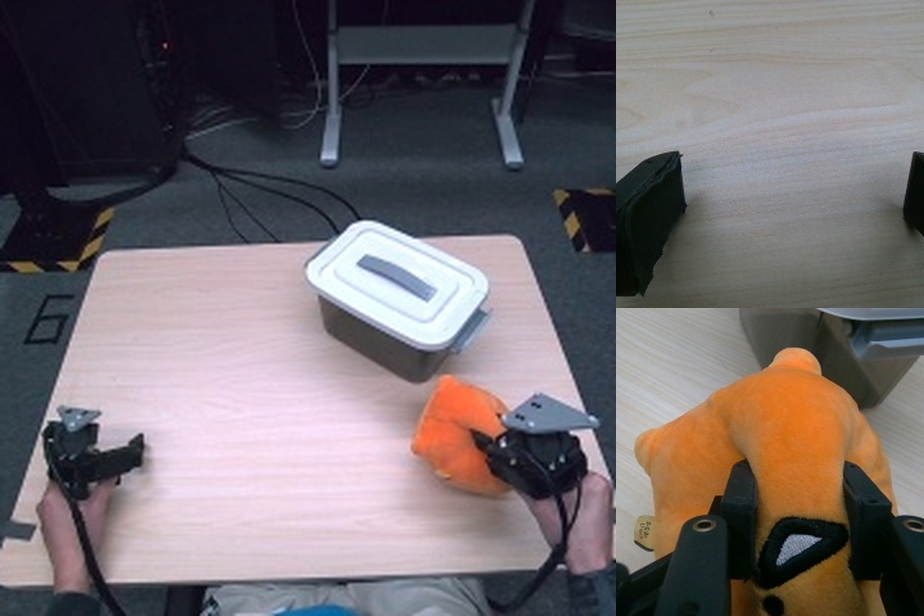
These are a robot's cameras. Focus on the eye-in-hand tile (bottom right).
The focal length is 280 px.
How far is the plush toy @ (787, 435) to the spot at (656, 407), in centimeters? Around 22 cm.
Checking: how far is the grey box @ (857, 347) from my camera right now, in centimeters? It's about 19 cm away.
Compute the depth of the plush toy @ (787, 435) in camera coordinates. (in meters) About 0.09 m from the camera.
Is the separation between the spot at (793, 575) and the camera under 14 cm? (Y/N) Y.
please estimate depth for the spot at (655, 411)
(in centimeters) The depth is 27 cm.
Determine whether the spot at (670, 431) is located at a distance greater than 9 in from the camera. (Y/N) N.
